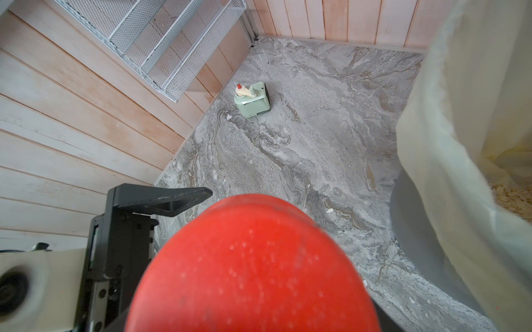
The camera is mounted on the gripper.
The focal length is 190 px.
### How far back from the lens is the green crank sharpener in centimetres? Format: JSON
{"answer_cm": 47.7}

### For the green crank sharpener, is its width over 20 centimetres? Format: JSON
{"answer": false}

### Range to the red lid at (228, 282) in centimetres? Format: JSON
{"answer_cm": 4.9}

